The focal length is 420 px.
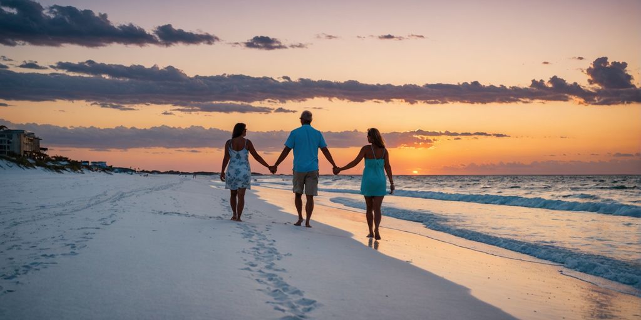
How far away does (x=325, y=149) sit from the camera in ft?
31.4

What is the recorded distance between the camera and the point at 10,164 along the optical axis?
2975cm

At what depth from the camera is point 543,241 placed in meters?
9.82

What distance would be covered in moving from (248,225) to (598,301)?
234 inches

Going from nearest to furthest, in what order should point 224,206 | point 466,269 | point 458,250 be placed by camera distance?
point 466,269, point 458,250, point 224,206

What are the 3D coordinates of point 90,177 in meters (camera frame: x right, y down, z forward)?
(-18.49, 1.38, 33.84)

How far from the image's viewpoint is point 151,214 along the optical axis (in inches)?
368

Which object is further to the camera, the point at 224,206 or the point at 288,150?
the point at 224,206

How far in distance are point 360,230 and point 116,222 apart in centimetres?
568

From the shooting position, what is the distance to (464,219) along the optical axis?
48.6 feet

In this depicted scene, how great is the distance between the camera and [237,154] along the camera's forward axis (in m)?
9.29

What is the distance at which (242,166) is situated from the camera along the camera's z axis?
9305mm

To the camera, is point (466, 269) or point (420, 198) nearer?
point (466, 269)

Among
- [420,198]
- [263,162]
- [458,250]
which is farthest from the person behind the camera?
[420,198]

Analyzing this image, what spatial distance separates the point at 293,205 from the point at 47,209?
12.5m

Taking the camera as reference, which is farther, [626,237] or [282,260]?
[626,237]

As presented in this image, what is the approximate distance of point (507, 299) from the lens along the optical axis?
4.98m

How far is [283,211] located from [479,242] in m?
8.30

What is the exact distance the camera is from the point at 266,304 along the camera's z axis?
372 centimetres

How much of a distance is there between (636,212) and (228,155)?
56.9 feet

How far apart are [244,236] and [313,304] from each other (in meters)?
3.43

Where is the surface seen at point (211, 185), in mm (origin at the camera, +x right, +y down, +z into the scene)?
(-12059, 2815, 46750)

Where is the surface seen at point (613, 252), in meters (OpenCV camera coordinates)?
(5.94, 1.87, 8.55)
